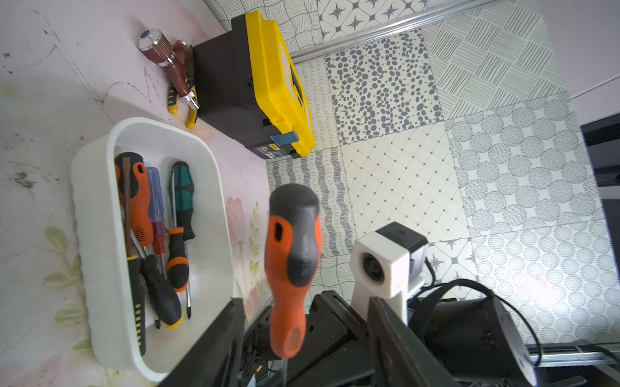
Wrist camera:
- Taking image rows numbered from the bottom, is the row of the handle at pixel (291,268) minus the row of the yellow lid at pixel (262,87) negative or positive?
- negative
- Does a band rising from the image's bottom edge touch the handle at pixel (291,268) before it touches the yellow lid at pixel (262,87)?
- yes
